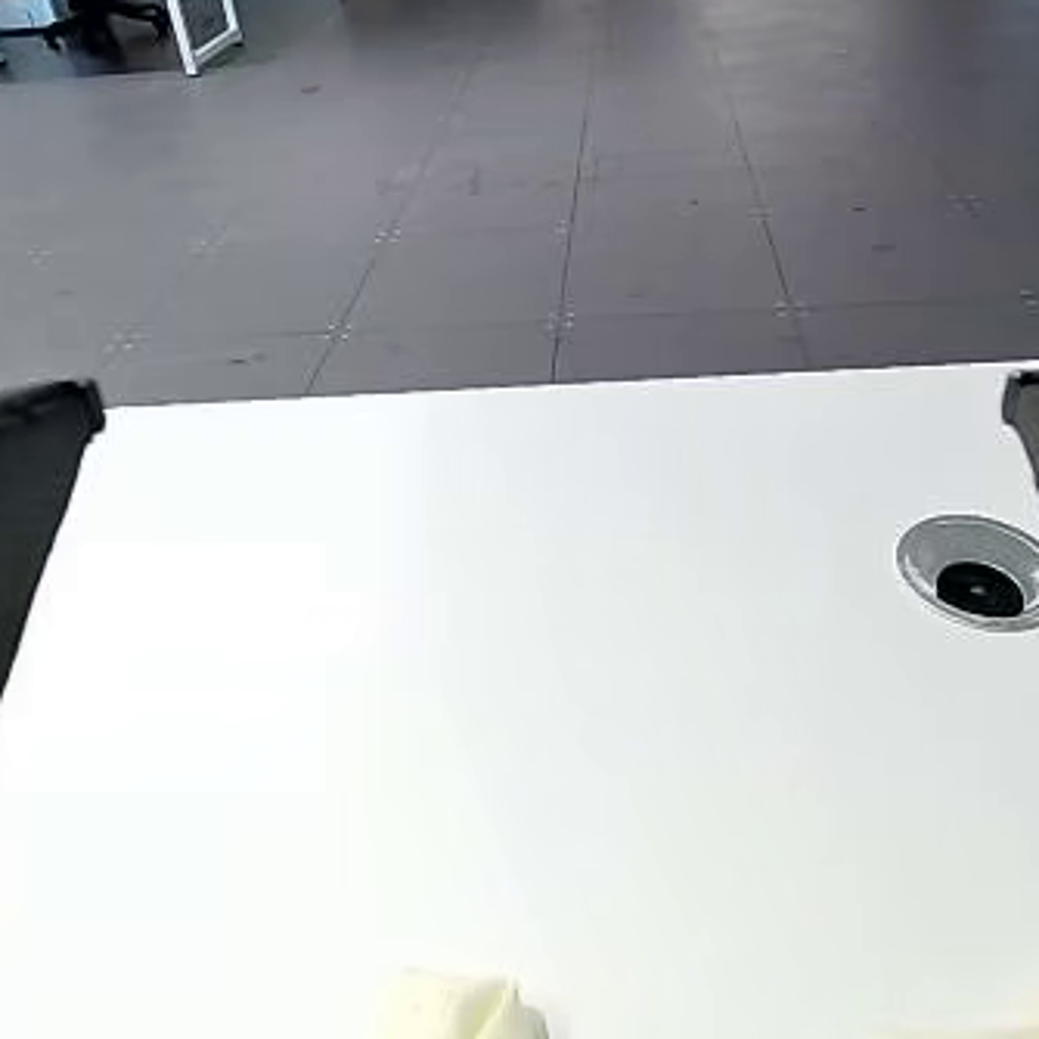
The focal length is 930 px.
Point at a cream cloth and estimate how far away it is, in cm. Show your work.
Position in the image: (451, 1034)
Edge pixels: (376, 1031), (547, 1031)
Size in pixels = 547 - 376 = 171 px
Physical size ≈ 4.8 cm
Depth = focal length · physical size / size in pixels = 930 · 4.8 / 171 = 26.1 cm
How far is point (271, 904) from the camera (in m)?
0.298
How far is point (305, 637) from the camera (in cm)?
39.8
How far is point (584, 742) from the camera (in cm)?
33.7
